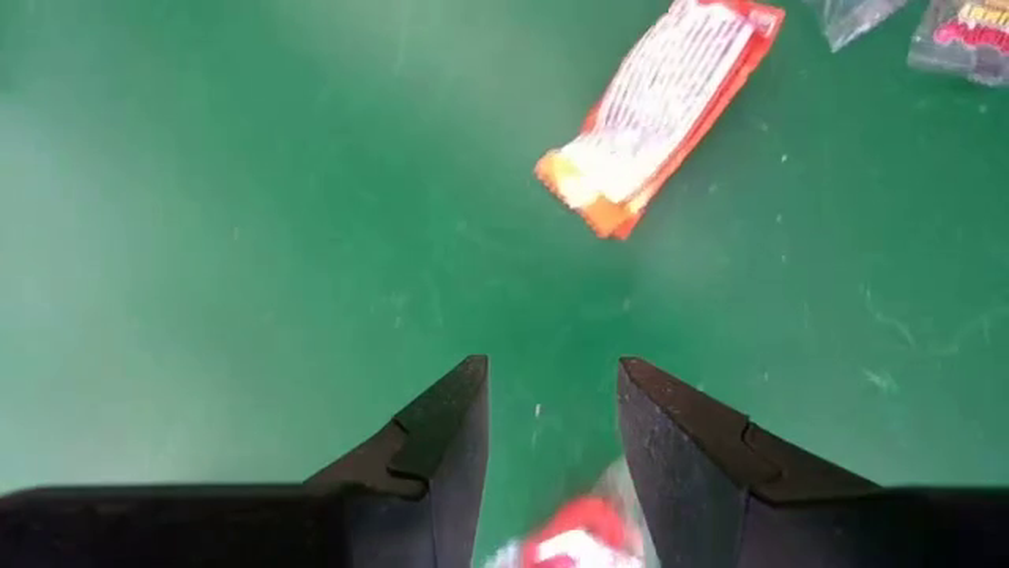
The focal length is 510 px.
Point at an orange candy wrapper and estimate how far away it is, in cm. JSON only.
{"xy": [688, 65], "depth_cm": 15.6}
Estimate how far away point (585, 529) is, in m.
0.181
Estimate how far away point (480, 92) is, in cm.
18.8
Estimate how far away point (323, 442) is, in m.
0.206
